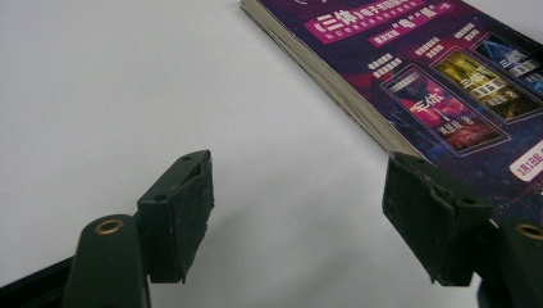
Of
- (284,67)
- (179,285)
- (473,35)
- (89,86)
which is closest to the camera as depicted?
(179,285)

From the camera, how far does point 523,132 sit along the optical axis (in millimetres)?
152

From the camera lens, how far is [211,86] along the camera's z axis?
0.159 meters

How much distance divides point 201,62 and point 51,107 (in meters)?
0.082

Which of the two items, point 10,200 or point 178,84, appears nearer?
point 10,200

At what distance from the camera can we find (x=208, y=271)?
102 millimetres

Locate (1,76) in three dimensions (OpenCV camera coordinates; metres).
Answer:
(-0.145, -0.042, 0.148)

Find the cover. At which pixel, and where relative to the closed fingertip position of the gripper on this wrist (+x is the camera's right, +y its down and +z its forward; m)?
(448, 77), offset (0.103, -0.056, 0.061)

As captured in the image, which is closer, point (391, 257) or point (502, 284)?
point (502, 284)

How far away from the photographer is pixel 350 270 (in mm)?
107

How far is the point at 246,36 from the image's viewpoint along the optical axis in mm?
192

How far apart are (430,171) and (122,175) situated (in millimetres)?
119

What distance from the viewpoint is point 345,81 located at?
0.152 metres

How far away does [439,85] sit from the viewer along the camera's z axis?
0.554 ft

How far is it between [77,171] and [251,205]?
7.7 cm

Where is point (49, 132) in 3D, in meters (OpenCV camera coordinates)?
(-0.105, -0.010, 0.130)

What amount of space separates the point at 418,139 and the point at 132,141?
140 mm

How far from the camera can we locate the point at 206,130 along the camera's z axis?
0.460 ft
